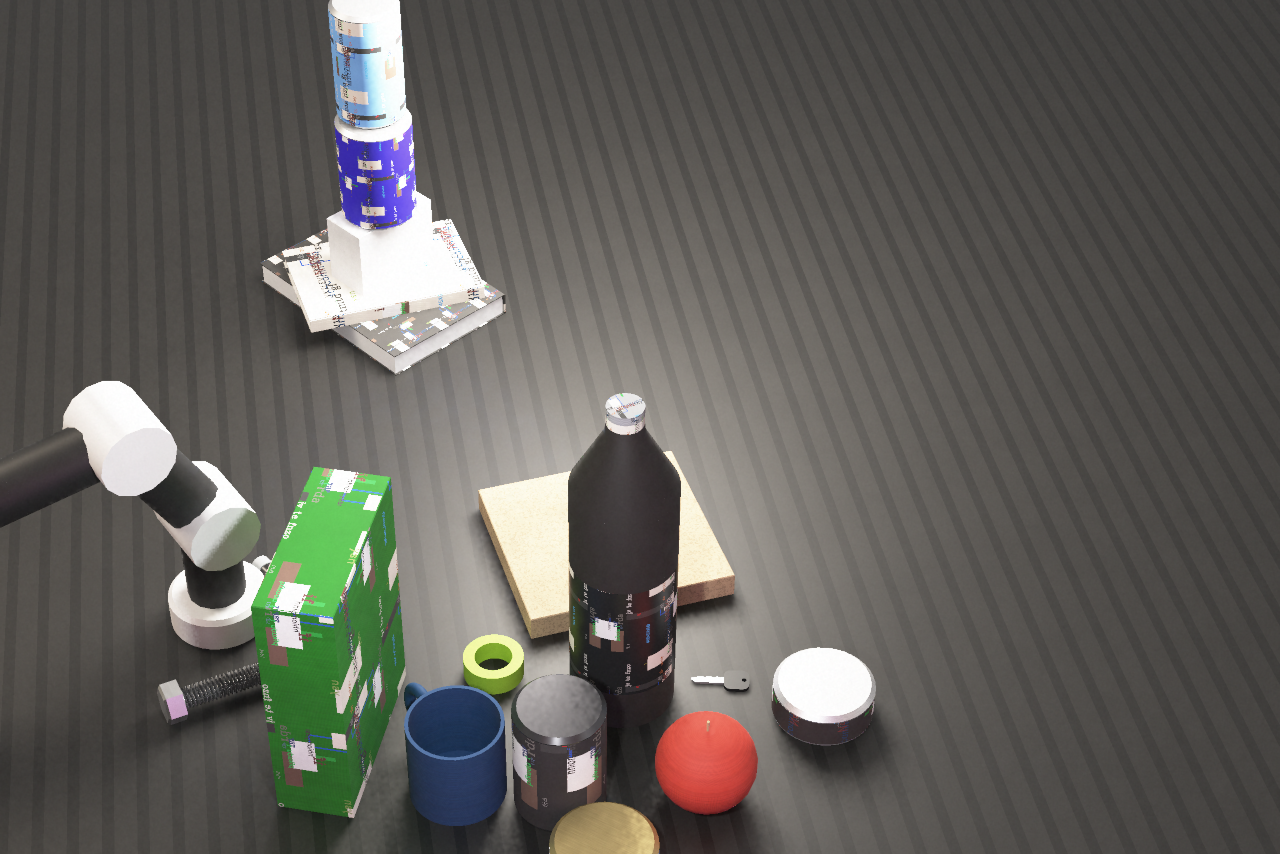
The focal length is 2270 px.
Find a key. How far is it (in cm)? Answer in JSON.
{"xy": [728, 680], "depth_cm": 191.5}
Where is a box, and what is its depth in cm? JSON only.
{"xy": [379, 250], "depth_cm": 223.9}
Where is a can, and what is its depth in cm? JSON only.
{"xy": [823, 696], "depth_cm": 186.0}
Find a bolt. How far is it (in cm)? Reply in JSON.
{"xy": [204, 691], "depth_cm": 187.3}
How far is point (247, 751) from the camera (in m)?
1.85
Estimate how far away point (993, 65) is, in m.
2.68
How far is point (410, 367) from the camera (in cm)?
223.3
